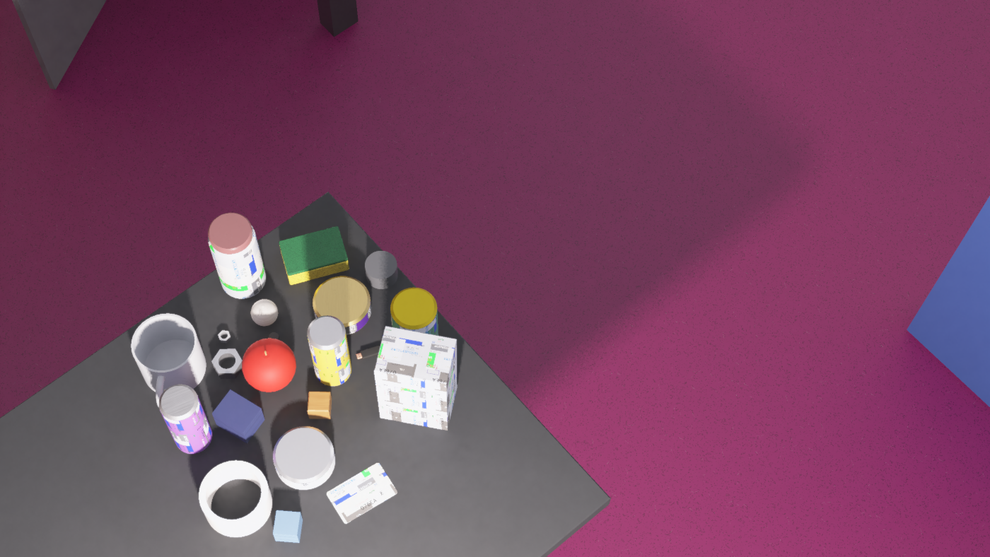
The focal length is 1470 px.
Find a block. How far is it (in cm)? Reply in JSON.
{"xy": [238, 416], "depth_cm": 207.0}
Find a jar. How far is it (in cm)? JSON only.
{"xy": [236, 255], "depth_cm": 208.5}
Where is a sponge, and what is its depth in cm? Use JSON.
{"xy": [314, 255], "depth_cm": 220.0}
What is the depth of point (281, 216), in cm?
328.6
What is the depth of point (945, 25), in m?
3.570
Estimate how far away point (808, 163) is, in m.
3.378
